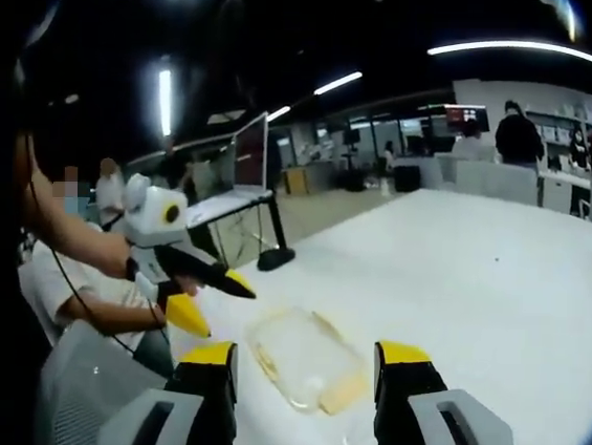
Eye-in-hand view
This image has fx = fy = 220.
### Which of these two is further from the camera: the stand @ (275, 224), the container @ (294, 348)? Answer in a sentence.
Ranking the stand @ (275, 224) and the container @ (294, 348) by depth, the farther comes out as the stand.

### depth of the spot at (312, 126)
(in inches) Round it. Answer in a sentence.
The depth at the spot at (312, 126) is 195 inches.

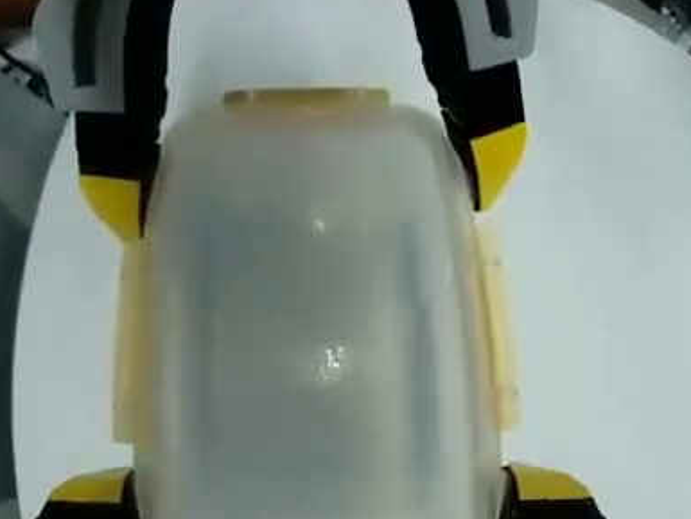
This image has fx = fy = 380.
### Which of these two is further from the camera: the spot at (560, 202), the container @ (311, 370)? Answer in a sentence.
Ranking the spot at (560, 202) and the container @ (311, 370) by depth, the farther comes out as the spot at (560, 202).

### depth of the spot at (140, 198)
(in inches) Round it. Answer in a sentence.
The depth at the spot at (140, 198) is 4 inches.

